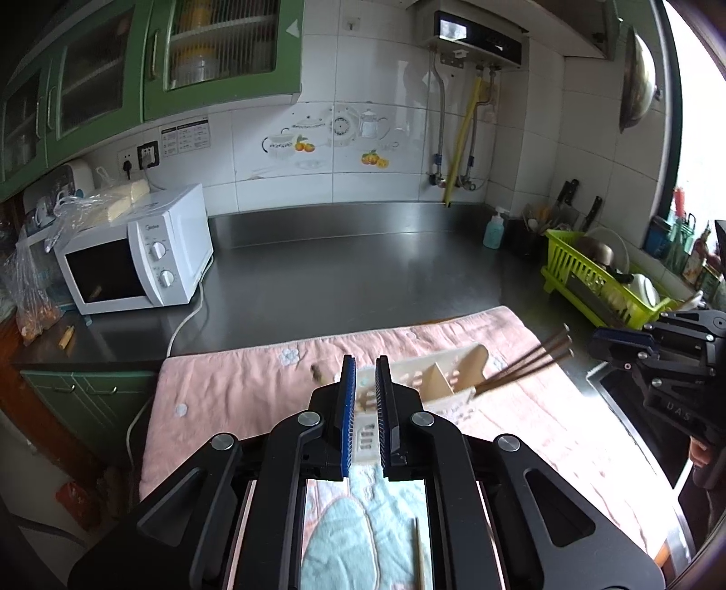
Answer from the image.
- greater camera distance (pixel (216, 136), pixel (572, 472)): pixel (216, 136)
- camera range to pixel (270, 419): 38 cm
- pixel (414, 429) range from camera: 7 cm
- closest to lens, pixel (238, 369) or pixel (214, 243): pixel (238, 369)
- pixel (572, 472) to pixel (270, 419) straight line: 50 cm
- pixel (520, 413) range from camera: 39 cm
